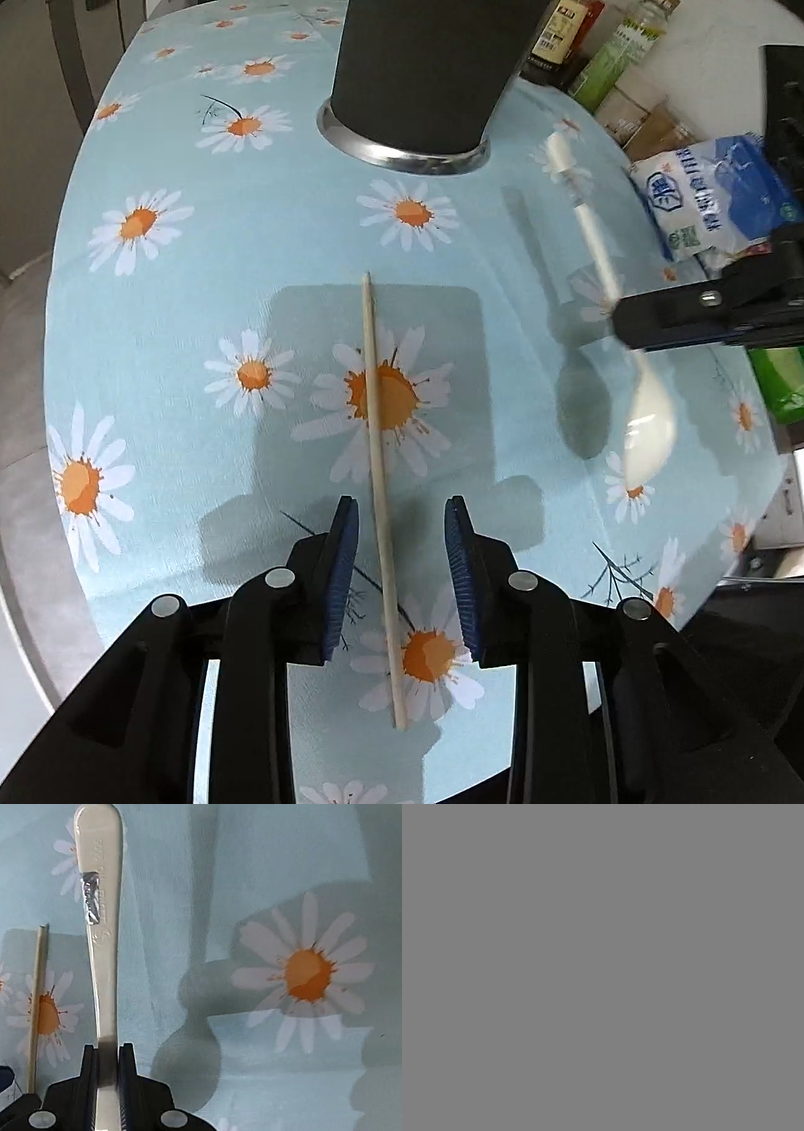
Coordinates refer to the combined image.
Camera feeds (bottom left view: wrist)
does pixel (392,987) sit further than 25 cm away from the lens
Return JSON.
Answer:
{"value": false}
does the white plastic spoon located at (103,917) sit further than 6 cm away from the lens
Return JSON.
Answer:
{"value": true}
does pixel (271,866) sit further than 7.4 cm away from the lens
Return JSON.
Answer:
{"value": true}
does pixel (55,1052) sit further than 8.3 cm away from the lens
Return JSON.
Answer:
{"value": true}
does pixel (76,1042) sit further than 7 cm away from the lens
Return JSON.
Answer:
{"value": true}
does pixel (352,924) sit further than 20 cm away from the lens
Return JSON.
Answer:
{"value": false}
